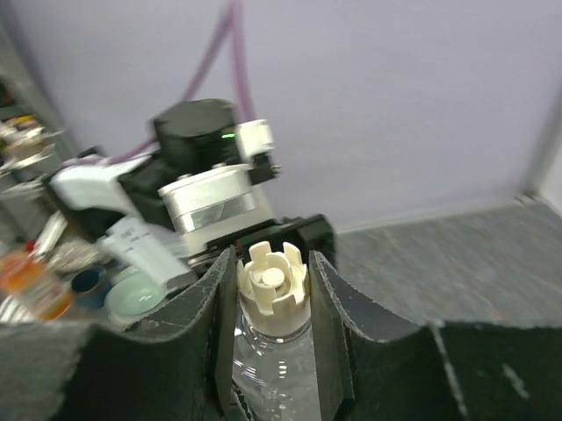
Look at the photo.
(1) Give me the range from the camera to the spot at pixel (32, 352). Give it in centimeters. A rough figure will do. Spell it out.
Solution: three centimetres
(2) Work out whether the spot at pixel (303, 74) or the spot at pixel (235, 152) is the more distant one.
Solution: the spot at pixel (303, 74)
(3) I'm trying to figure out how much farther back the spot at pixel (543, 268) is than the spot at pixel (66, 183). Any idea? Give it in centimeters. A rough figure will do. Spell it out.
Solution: twenty-five centimetres
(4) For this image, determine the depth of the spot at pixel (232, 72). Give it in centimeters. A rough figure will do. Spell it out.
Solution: sixty-two centimetres
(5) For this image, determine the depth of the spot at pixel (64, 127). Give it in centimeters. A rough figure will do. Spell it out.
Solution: sixty-four centimetres
